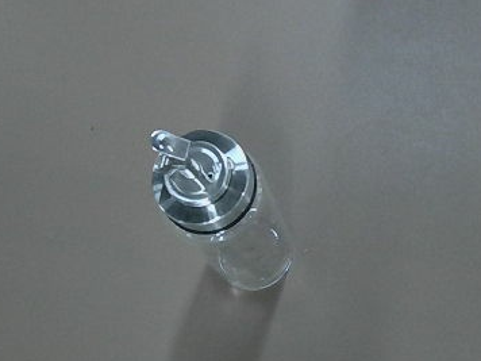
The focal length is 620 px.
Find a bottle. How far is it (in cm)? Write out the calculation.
Pixel: (210, 188)
Edge pixels: (184, 233), (259, 171)
Apparent span = √((259 - 184)² + (233 - 171)²) = 97 px
Physical span ≈ 5.1 cm
Distance = focal length × physical span / apparent span = 620 × 5.1 / 97 = 32.6 cm
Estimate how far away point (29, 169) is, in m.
0.508
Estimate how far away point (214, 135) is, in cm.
31.7
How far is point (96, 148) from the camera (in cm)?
50.7
